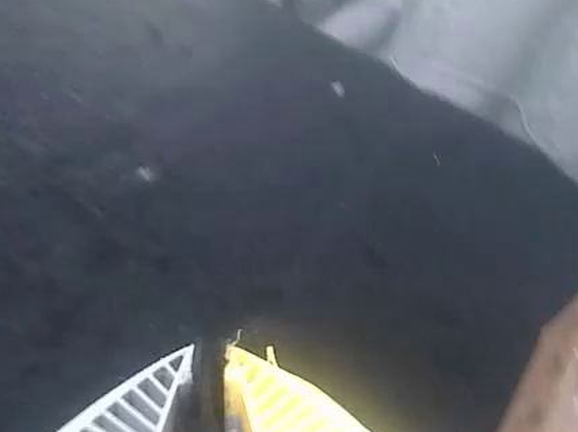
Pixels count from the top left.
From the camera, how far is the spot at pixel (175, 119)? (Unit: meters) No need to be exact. 0.34
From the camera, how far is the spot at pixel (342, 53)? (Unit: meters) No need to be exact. 0.46
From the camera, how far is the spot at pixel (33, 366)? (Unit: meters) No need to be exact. 0.22
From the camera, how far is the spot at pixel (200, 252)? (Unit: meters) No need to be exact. 0.28
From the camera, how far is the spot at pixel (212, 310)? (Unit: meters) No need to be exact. 0.26
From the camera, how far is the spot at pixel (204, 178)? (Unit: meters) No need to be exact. 0.32
